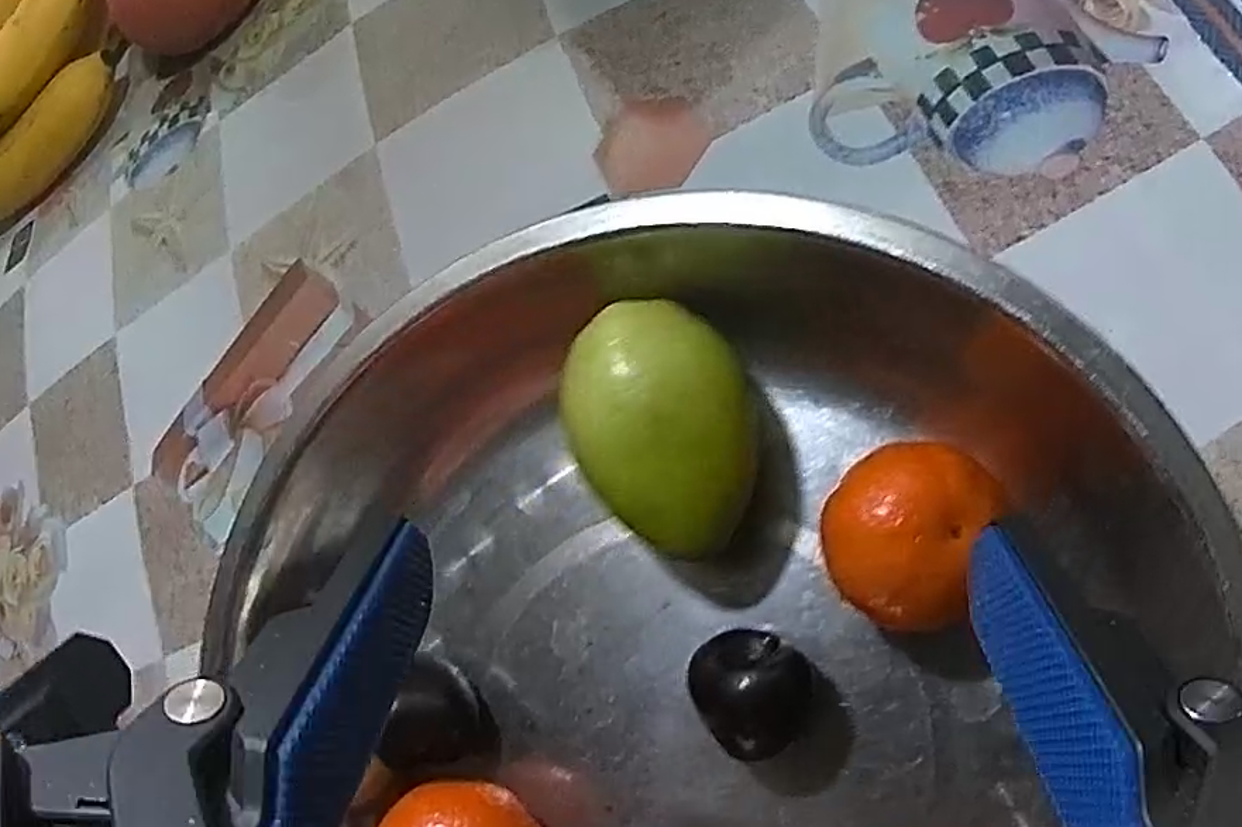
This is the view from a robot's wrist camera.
From the image, the width of the green fruit is estimated at 5.0 cm.
The distance between the lens and the near-black plum is 15.2 cm.
Of the bowl and the green fruit, the more distant from the viewpoint is the green fruit.
Going straight from the green fruit at x=659, y=424 to the bowl at x=1148, y=444 covers 9.3 cm.
